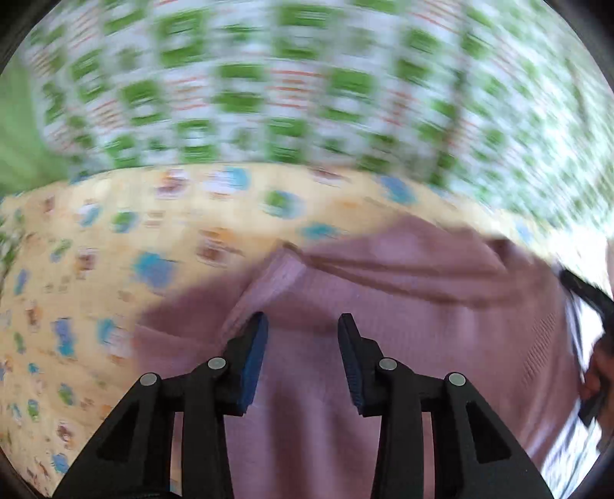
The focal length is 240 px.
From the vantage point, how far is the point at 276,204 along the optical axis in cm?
16.5

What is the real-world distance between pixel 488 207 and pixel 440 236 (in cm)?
12.2

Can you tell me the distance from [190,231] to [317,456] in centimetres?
15.8

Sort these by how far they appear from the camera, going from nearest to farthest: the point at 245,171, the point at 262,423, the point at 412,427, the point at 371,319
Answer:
1. the point at 412,427
2. the point at 262,423
3. the point at 371,319
4. the point at 245,171

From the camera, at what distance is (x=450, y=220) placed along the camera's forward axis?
182mm

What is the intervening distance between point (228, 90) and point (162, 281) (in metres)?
0.14

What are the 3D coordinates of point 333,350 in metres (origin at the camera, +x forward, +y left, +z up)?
(0.117, -0.016, -0.049)

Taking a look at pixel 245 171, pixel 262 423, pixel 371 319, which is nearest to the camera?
pixel 262 423

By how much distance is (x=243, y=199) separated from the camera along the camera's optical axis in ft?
0.54

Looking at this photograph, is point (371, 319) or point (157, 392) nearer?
point (157, 392)

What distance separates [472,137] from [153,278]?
0.29 m

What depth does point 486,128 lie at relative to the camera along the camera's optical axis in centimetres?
14.5

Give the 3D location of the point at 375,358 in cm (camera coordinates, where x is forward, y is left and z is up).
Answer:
(8.2, -2.8, -3.9)

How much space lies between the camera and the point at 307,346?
11.7 centimetres

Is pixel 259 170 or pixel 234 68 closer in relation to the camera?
pixel 234 68

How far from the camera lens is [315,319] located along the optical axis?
0.410ft

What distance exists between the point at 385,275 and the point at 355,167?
0.347 ft

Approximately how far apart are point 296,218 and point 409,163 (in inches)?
4.84

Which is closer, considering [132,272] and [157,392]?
[157,392]

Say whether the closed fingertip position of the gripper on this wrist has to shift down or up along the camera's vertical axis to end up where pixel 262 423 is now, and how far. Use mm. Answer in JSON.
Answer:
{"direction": "down", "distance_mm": 46}

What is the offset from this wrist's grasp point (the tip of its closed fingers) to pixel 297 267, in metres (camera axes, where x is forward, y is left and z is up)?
(0.005, 0.003, 0.028)

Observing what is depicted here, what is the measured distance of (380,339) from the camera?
12.2 centimetres

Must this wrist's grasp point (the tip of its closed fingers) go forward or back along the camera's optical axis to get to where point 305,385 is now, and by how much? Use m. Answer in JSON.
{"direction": "back", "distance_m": 0.025}

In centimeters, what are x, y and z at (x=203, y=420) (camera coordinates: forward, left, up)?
(5.0, 2.8, -4.6)

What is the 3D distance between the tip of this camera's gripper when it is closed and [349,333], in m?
0.04

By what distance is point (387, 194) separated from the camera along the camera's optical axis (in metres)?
0.18

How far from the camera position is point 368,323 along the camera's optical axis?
0.13 m
